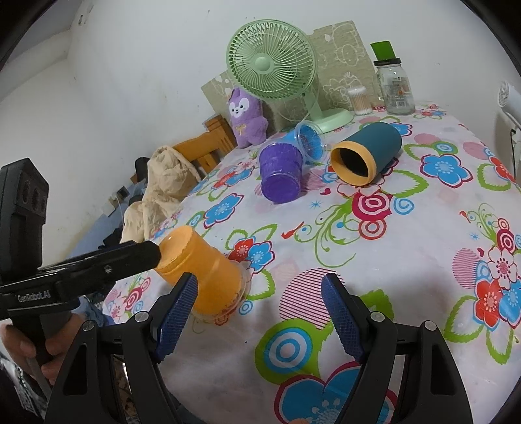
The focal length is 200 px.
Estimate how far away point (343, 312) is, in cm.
8.0
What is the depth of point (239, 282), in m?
0.193
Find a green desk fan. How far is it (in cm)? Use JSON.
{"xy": [270, 56], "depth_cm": 31.5}
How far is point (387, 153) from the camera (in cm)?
21.0
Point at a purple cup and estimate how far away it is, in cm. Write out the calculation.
Position in the image: (279, 159)
Edges: (260, 172), (302, 172)
Apparent size = 302 − 260 = 42 px
Actual size ≈ 5.8 cm
Depth = focal length × actual size / apparent size = 200 × 5.8 / 42 = 27.6 cm
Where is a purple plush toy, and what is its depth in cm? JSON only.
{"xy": [248, 122], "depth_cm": 58.4}
